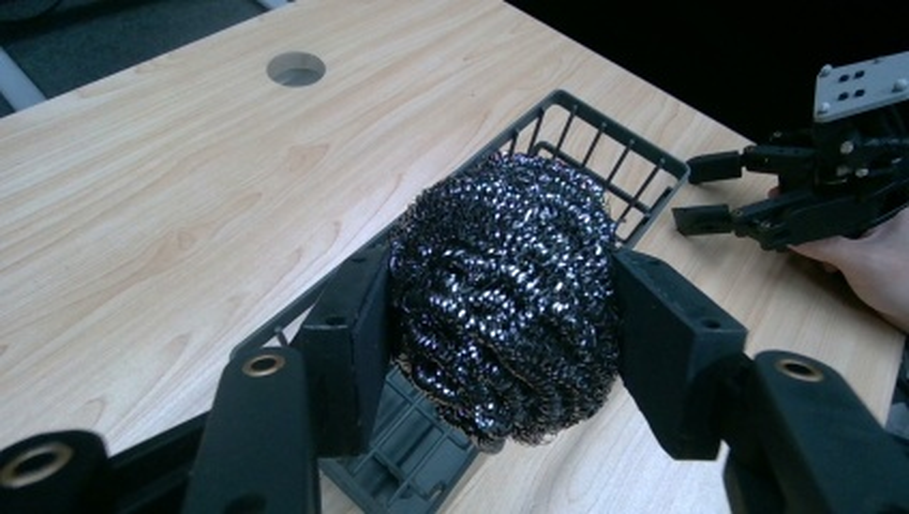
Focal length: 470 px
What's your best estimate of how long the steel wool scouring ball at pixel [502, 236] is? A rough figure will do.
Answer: 6 cm
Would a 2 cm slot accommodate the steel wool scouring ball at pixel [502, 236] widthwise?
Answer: no
